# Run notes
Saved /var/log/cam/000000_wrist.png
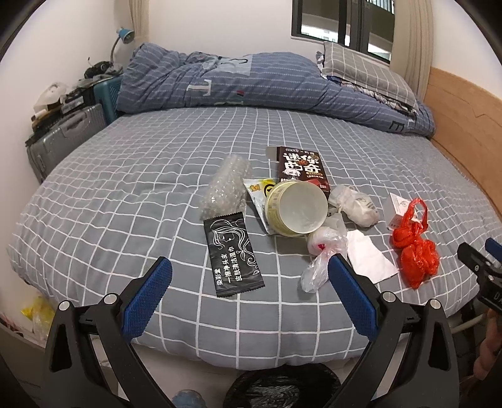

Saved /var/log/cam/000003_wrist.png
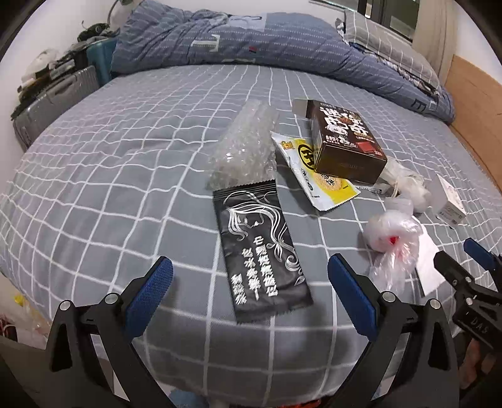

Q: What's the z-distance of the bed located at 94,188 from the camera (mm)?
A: 180mm.
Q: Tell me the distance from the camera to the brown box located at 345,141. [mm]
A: 198mm.
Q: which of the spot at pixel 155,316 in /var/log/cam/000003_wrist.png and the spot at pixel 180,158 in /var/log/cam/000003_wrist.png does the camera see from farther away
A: The spot at pixel 180,158 in /var/log/cam/000003_wrist.png.
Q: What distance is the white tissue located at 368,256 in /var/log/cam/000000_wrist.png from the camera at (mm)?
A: 246mm.
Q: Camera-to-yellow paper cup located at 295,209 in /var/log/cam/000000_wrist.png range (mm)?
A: 235mm.
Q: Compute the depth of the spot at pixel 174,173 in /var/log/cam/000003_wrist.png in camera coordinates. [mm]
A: 205mm.
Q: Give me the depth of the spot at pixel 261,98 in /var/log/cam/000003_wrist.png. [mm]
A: 386mm.
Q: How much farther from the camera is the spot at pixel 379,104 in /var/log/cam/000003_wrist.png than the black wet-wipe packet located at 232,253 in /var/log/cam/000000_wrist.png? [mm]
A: 297mm.
